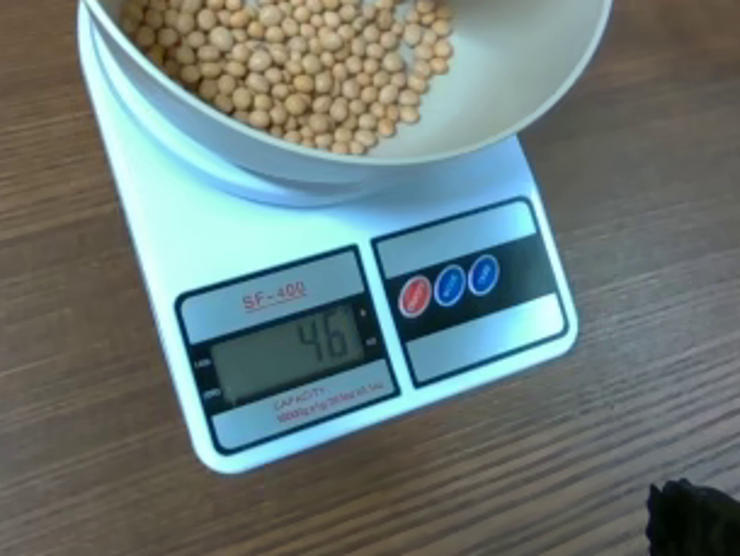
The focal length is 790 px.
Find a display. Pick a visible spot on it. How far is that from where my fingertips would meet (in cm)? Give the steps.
Where the fingertips would meet: at (298, 521), depth ≈ 9.5 cm
Display: at (294, 350), depth ≈ 26.9 cm
Ahead = object depth − fingertip depth = 26.9 − 9.5 = 17.4 cm
Right of the fingertips ≈ -0.3 cm
Down from the fingertips ≈ 0.3 cm
Straight-line distance = √(ahead² + right² + down²) = √(17.4² + (-0.3)² + 0.3²) = 17.4 cm
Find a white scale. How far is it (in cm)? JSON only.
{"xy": [348, 309], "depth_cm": 27.5}
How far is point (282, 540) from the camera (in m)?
0.27
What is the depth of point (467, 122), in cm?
25.5
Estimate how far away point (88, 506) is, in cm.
25.8
